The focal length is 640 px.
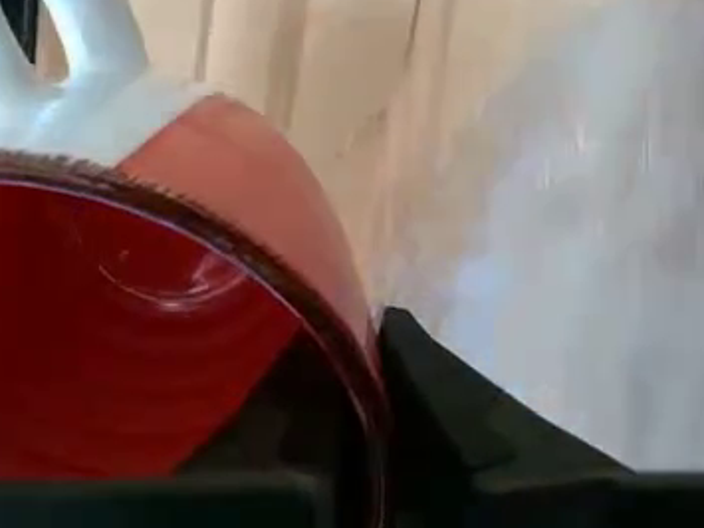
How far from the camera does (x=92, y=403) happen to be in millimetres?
126

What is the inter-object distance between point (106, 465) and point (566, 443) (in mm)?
88

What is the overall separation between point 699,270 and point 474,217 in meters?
0.087

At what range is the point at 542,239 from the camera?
0.268 meters

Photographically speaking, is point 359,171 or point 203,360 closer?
point 203,360

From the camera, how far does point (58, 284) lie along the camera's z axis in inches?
5.17

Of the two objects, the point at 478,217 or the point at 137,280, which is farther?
the point at 478,217

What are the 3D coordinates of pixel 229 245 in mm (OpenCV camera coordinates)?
(-13, -2, 69)

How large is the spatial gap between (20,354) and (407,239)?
18.0 centimetres

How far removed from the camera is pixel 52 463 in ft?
0.385

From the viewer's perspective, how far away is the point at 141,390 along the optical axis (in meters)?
0.129

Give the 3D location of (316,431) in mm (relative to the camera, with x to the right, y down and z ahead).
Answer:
(-4, 17, 65)

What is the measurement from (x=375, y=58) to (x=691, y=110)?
121mm

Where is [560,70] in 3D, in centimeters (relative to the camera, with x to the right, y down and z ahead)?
(8.0, -7.5, 25.1)

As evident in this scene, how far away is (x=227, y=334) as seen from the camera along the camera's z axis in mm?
133

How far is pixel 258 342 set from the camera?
130 mm

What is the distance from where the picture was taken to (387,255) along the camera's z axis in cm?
28.1

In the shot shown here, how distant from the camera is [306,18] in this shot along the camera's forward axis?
0.266m

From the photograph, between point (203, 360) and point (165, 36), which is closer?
point (203, 360)

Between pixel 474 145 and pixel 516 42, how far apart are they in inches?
1.67

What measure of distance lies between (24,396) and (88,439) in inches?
0.60
